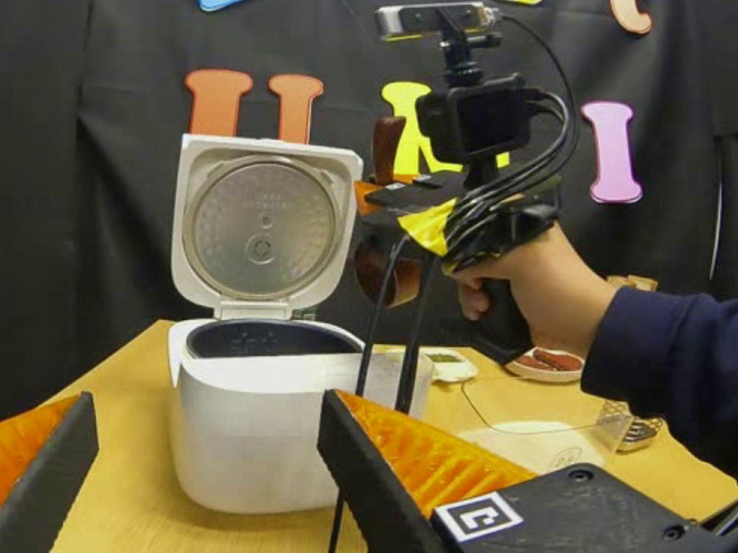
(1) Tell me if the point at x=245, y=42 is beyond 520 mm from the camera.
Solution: yes
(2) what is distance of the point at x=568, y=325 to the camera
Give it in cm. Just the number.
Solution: 30.9
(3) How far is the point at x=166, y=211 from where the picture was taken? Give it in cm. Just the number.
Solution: 93.7
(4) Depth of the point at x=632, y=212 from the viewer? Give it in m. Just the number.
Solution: 1.105
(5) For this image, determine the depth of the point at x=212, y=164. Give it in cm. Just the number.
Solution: 50.6
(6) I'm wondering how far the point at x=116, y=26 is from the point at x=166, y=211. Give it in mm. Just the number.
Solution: 524
